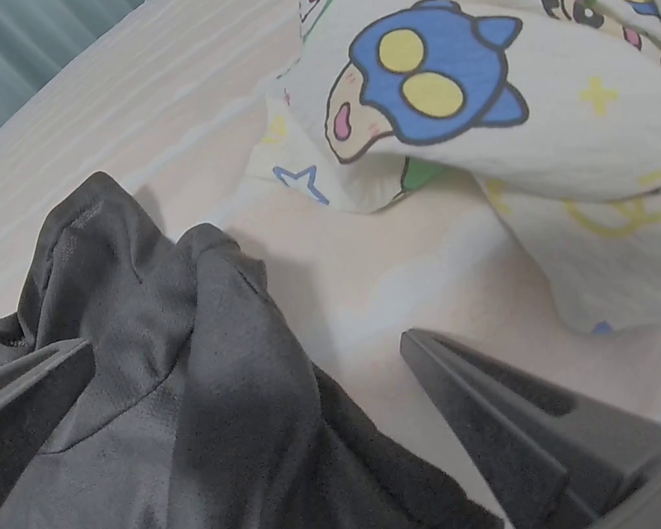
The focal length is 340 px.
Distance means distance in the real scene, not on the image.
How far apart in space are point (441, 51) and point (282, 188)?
0.302 feet

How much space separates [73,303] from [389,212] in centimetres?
14.7

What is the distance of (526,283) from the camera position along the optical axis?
0.099 metres

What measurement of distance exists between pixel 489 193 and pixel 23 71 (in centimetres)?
149.0

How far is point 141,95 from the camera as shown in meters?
0.262

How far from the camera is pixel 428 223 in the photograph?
11.7 centimetres

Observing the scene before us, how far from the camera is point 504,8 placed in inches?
2.60

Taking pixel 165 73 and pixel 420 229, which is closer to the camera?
pixel 420 229

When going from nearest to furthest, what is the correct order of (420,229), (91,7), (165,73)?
(420,229)
(165,73)
(91,7)

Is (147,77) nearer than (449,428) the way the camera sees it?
No

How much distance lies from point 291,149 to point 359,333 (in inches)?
3.08

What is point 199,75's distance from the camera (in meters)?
0.231

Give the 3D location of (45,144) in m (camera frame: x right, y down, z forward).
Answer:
(-0.382, -0.146, 0.327)

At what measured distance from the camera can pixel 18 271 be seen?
20.1 centimetres

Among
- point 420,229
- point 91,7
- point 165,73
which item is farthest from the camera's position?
point 91,7

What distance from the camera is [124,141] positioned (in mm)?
226

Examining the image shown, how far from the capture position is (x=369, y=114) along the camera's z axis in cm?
7.9

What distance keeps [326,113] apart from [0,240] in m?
0.370

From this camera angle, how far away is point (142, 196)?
0.180 metres

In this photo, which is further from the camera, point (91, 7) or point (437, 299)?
point (91, 7)

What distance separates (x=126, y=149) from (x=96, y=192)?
0.343 feet

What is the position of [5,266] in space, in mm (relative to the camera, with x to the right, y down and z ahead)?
(-281, 20, 214)

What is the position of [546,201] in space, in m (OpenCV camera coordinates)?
(0.056, -0.013, 0.082)
